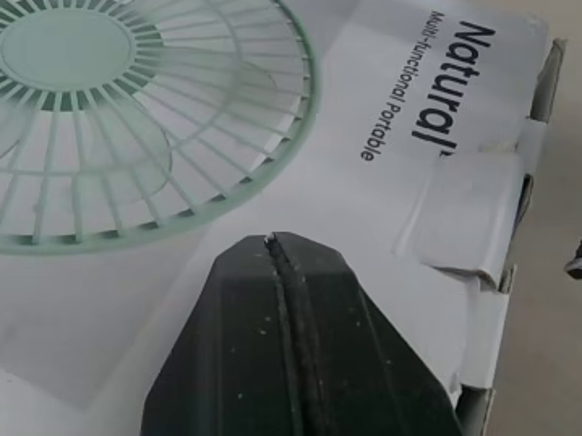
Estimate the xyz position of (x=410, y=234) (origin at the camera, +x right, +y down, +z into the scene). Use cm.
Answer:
(2.1, 0.3, 11.6)

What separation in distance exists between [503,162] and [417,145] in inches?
0.67

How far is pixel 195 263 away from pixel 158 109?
39mm

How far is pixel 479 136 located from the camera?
13.7 centimetres

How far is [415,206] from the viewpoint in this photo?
12.1cm

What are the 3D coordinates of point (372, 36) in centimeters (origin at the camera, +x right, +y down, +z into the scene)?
(1.9, -4.4, 15.5)

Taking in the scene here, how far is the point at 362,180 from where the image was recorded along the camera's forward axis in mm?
124

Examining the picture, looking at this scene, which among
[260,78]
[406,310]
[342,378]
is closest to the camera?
[342,378]

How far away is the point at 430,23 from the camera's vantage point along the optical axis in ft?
0.529

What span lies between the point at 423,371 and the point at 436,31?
0.112 m

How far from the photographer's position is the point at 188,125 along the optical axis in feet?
0.415

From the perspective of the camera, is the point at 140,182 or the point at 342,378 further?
the point at 140,182

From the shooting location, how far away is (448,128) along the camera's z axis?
138 mm

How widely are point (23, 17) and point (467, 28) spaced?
0.107 metres

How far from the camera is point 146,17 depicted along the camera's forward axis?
14.6 cm

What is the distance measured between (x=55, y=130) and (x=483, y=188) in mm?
83

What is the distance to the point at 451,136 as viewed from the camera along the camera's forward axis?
5.36 inches

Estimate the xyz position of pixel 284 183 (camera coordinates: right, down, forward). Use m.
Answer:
(-0.001, -0.006, 0.121)

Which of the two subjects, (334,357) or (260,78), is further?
(260,78)

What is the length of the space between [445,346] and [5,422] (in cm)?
6.6

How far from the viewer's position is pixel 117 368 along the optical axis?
0.091 meters

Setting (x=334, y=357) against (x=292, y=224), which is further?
(x=292, y=224)

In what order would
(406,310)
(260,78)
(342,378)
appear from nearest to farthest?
(342,378) → (406,310) → (260,78)
